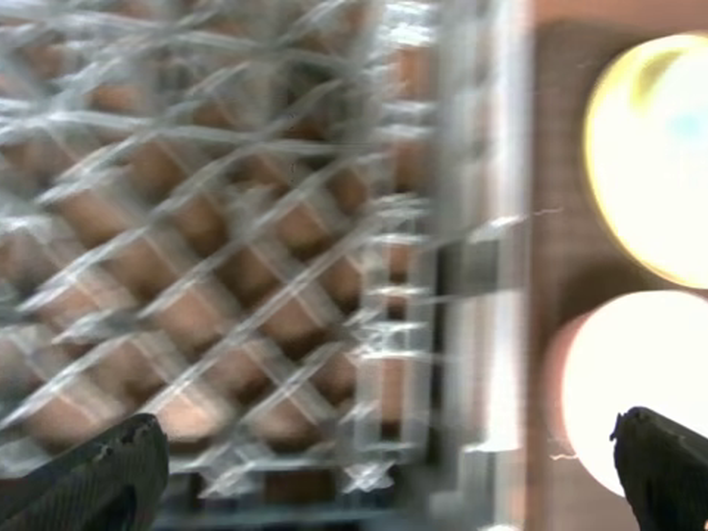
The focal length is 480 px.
Operator: Depth check: which is nearer the camera, the spot at pixel column 453, row 471 or the point near column 655, row 385?
Robot: spot at pixel column 453, row 471
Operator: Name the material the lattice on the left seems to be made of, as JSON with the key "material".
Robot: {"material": "metal or shiny plastic"}
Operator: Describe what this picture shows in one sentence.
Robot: A blurry close-up shows a shiny grey lattice rack or basket on the left, two pale rounded objects on a brown surface on the right, and dark gripper fingers at the bottom corners.
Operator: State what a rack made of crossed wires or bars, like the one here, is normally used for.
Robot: Holding or draining things
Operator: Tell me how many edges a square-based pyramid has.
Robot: Eight edges
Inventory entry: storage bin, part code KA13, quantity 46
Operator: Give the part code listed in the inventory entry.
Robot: KA13
Operator: dist the point near column 655, row 385 to the rack near column 207, row 221 (centimetres)? Leave out the unit.
Robot: 28.1
